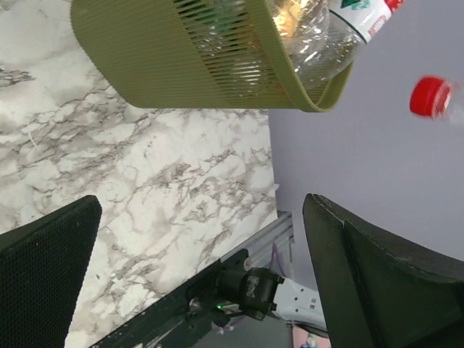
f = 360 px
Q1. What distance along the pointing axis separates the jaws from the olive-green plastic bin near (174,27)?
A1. 257 millimetres.

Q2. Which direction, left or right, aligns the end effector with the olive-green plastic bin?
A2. Left.

